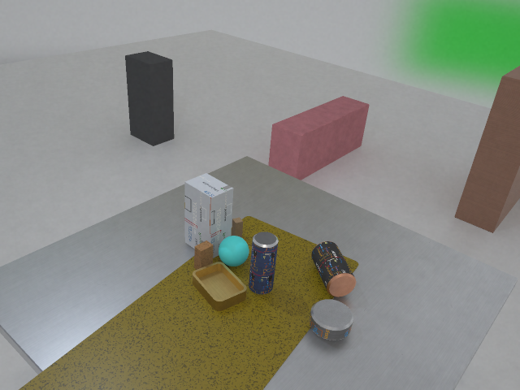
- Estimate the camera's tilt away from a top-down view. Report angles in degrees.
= 59
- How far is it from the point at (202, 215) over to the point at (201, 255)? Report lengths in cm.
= 9.0
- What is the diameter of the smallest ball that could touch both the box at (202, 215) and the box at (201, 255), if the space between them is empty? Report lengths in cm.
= 1.1
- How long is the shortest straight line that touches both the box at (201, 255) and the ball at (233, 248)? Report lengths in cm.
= 1.4
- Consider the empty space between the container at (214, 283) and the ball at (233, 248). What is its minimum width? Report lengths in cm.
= 0.7
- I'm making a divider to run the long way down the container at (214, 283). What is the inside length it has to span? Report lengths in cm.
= 10.0
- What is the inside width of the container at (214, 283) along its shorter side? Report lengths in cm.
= 6.7
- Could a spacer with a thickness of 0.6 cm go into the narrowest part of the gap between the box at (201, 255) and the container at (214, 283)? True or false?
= true
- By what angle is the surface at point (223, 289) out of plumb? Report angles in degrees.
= 90
